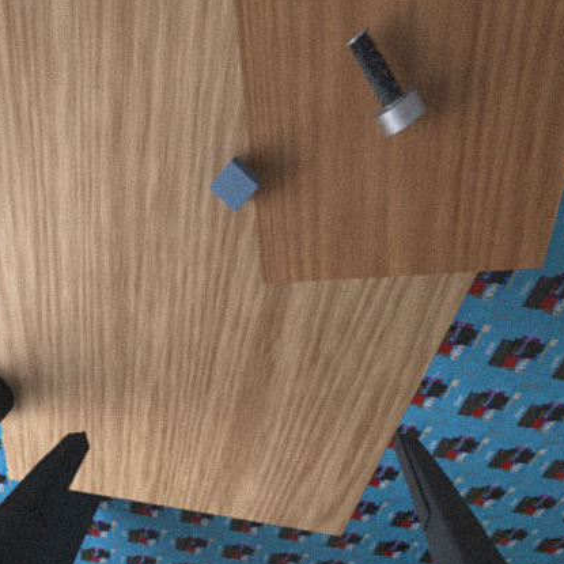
please estimate depth for the block @ (x=235, y=184)
Measure in meters. Round it. Format: JSON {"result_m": 0.35}
As seen in the photo, which lies farther from the camera: pixel (x=530, y=503) or pixel (x=101, y=402)? Format: JSON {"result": "pixel (x=530, y=503)"}
What distance is the bolt @ (x=388, y=89) from the camera at, in meters? Round it. Format: JSON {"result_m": 0.33}
Pixel (x=424, y=150) is how far from the camera, in meters? Round it. Format: JSON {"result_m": 0.37}
What's the camera-distance offset of pixel (x=40, y=439) beyond pixel (x=462, y=102), in meters? Round it. Format: JSON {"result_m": 0.18}
pixel (x=128, y=268) vs pixel (x=373, y=510), which is further away
Format: JSON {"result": "pixel (x=373, y=510)"}
